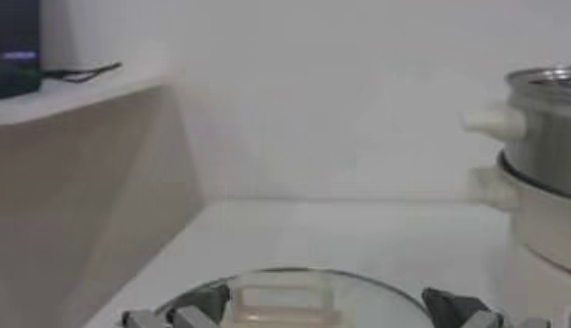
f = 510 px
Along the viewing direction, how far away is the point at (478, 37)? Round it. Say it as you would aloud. seventy centimetres
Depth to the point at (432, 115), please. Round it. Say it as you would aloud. seventy-five centimetres
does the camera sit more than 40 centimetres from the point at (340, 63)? yes
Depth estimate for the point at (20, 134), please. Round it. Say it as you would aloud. ninety-one centimetres
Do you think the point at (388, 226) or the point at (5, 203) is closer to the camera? the point at (388, 226)
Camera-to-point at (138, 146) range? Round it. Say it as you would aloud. eighty-seven centimetres
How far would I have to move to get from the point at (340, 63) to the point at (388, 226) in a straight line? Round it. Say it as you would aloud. twenty-five centimetres
